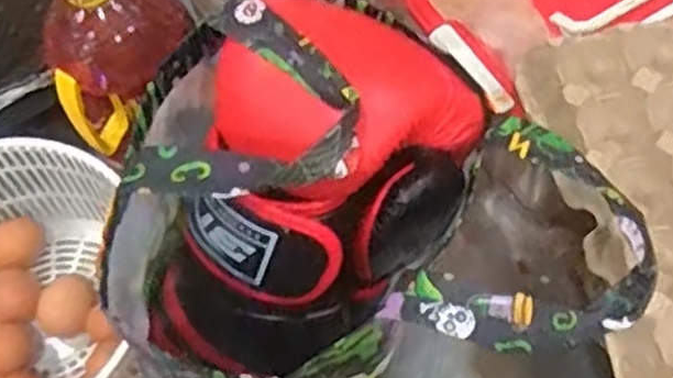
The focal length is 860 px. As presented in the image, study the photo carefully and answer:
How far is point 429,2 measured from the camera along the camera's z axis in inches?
27.21

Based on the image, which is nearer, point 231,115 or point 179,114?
point 231,115

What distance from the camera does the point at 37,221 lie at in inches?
30.12

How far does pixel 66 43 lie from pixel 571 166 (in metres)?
0.38

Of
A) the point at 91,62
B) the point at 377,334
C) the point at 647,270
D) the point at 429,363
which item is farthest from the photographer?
the point at 429,363

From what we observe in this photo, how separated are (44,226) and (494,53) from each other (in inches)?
16.39

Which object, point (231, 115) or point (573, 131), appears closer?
point (231, 115)

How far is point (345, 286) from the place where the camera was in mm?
549

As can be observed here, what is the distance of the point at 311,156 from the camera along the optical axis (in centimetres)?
40.5

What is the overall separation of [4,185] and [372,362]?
369mm

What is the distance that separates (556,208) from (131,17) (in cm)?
38.3

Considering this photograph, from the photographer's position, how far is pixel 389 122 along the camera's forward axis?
465mm

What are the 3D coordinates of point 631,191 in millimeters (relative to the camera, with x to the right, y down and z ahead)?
(194, 2, 553)

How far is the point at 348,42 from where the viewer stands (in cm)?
50.1

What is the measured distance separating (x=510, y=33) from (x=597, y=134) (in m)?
0.14

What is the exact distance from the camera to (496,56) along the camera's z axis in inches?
26.10

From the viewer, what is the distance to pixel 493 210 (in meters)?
0.76

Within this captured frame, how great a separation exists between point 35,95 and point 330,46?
33.7cm

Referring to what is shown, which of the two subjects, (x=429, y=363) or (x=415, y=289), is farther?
(x=429, y=363)

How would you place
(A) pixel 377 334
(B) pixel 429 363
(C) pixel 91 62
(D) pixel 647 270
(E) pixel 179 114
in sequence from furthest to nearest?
1. (B) pixel 429 363
2. (C) pixel 91 62
3. (E) pixel 179 114
4. (A) pixel 377 334
5. (D) pixel 647 270

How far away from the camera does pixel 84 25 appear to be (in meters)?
0.62

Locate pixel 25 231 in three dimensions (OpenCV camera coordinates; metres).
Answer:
(-0.269, 0.037, 0.763)

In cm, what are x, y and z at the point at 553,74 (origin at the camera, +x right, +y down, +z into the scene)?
(15.6, -8.3, 61.0)
